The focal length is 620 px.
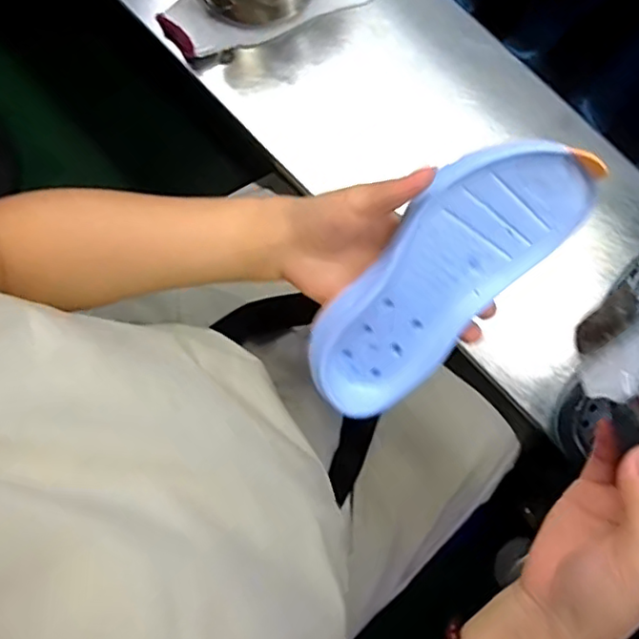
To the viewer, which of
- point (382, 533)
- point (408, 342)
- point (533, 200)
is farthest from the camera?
point (382, 533)

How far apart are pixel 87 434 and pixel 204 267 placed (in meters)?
0.157

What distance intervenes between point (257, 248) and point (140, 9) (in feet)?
1.357

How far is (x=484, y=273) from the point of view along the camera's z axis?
0.358 meters

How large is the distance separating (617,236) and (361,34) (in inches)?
12.36

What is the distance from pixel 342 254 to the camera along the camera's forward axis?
1.224 ft

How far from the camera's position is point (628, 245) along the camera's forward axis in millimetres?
556

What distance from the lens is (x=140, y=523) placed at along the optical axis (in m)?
0.238

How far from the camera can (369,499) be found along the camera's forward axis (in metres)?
0.532

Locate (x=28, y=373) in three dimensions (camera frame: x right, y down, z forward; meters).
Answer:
(-0.105, 0.018, 0.239)

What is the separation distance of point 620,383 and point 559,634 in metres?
0.122

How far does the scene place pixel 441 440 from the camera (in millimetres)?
568

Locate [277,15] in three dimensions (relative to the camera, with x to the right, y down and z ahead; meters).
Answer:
(-0.040, -0.290, 0.560)

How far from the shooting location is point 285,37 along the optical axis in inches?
23.17

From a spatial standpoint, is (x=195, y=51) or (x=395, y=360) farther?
(x=195, y=51)

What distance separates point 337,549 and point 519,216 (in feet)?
0.676

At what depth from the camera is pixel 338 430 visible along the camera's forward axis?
51.1 cm

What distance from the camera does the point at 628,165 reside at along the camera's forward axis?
0.582m

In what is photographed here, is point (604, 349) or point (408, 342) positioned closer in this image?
point (604, 349)

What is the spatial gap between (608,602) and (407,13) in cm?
51.7

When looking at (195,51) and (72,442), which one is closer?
(72,442)

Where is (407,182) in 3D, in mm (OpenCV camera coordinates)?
(46, -71, 311)

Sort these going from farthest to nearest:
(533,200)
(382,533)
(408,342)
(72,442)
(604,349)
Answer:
(382,533) → (408,342) → (533,200) → (604,349) → (72,442)
